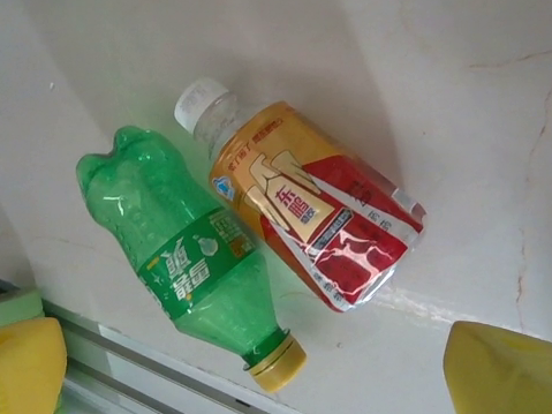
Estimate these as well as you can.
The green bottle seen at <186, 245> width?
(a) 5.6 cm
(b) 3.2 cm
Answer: a
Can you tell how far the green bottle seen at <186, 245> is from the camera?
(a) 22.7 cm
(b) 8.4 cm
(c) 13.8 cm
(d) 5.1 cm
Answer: a
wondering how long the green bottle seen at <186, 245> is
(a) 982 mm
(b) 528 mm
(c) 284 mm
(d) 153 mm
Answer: d
